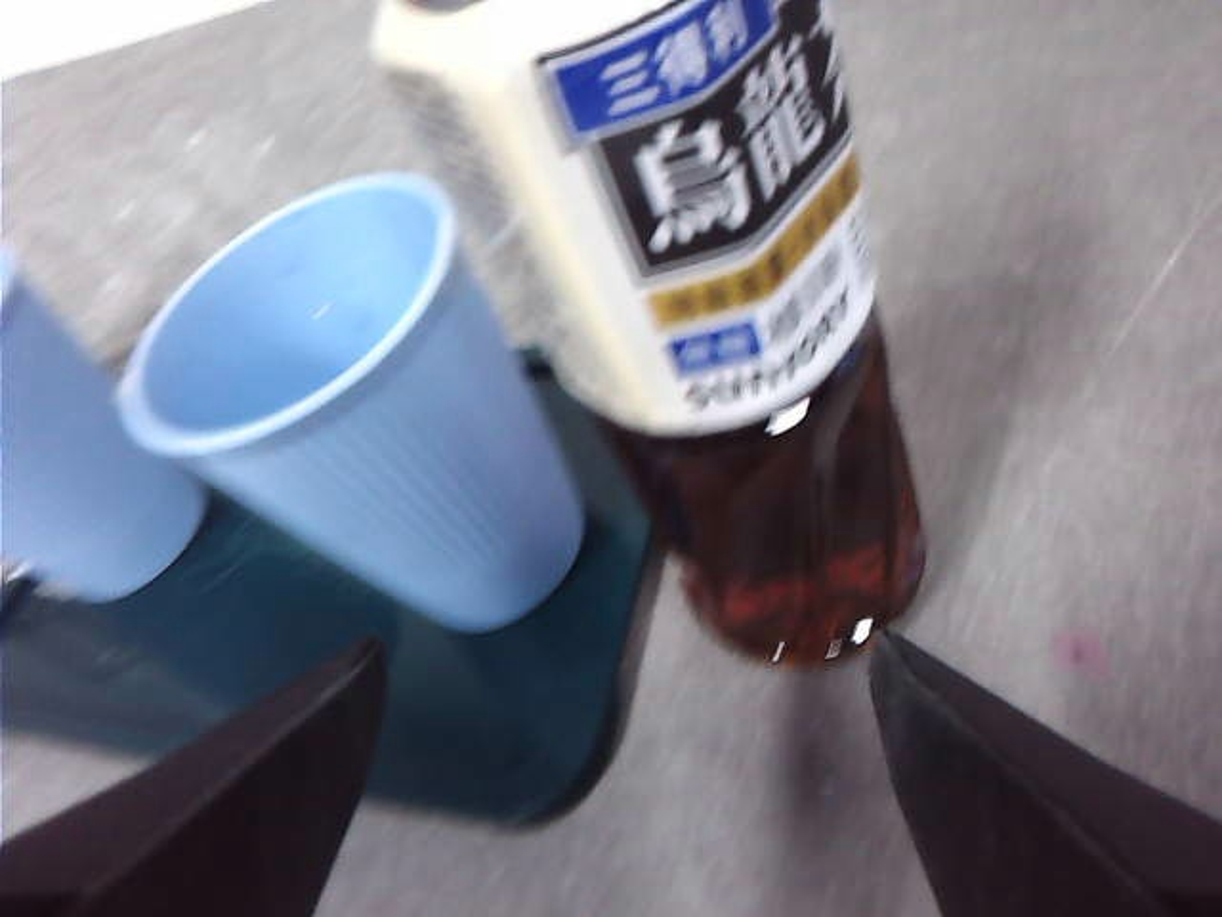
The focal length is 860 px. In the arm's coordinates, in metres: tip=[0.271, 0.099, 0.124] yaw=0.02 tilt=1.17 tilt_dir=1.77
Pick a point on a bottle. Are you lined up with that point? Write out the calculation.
Bottle: at (669, 153)
Where the gripper would land if it went straight down: (804, 877)
Offset right in the picture ≈ 0.027 m (as if seen from straight overhead; perspective puts the point's pixel left of the landing spot)
Offset up in the picture ≈ 0.035 m
Picture right, in the arm's axes = (cos(yaw), sin(yaw)) = (cos(0.02), sin(0.02)) = (1.000, 0.020)
Picture up, in the arm's axes = (-sin(yaw), cos(yaw)) = (-0.020, 1.000)
Move = offset right * picture right + offset up * picture up = 0.027 * (1.000, 0.020) + 0.035 * (-0.020, 1.000) = (0.026, 0.036) m
Target = tip + move = (0.271, 0.099) + (0.026, 0.036) = (0.297, 0.135) m
Distance to move = sqrt(0.026^2 + 0.036^2) = 0.044 m
Lined up (within 0.02 m)? 0.044 >= 0.02, so no
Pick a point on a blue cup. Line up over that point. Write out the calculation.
Blue cup: at (291, 325)
Where the gripper would land if it went straight down: (804, 877)
Offset right in the picture ≈ -0.099 m
Offset up in the picture ≈ 0.123 m
Picture right, in the arm's axes = (cos(yaw), sin(yaw)) = (cos(0.02), sin(0.02)) = (1.000, 0.020)
Picture up, in the arm's axes = (-sin(yaw), cos(yaw)) = (-0.020, 1.000)
Move = offset right * picture right + offset up * picture up = -0.099 * (1.000, 0.020) + 0.123 * (-0.020, 1.000) = (-0.101, 0.121) m
Target = tip + move = (0.271, 0.099) + (-0.101, 0.121) = (0.170, 0.220) m
Distance to move = sqrt((-0.101)^2 + 0.121^2) = 0.158 m
Lined up to begin with (within 0.02 m)? 0.158 >= 0.02, so no
